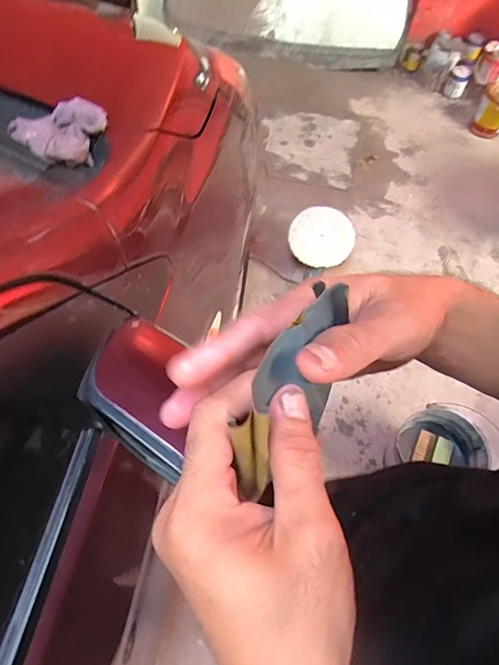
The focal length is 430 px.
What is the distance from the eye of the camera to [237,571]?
0.550 feet

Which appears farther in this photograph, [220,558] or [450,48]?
[450,48]

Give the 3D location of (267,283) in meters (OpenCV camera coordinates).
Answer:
(0.074, -0.200, 1.739)

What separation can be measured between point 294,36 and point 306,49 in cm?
16.6

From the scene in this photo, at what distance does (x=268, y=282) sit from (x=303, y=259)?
174 millimetres

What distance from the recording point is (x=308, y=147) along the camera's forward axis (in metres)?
2.088

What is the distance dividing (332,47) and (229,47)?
543mm

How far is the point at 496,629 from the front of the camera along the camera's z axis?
0.767 ft

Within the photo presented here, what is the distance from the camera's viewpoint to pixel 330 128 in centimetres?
216.3

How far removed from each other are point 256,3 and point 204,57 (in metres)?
1.517

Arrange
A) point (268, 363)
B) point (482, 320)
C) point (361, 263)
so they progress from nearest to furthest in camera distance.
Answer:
point (268, 363)
point (482, 320)
point (361, 263)

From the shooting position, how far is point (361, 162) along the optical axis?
6.799 feet

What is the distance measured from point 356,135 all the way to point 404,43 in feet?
1.664

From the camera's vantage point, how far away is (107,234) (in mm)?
479

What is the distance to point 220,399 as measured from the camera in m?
0.195

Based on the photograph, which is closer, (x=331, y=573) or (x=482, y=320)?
(x=331, y=573)

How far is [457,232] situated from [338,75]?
115.5 cm

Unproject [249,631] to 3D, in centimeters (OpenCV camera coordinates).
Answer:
(0.0, 11.5, 16.6)

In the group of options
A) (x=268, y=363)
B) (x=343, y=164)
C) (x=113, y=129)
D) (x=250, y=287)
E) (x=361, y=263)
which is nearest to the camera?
(x=268, y=363)

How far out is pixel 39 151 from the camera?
53.2 centimetres

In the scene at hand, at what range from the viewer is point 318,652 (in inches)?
6.67

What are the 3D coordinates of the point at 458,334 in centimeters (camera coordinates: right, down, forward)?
(14.4, 0.1, 29.3)
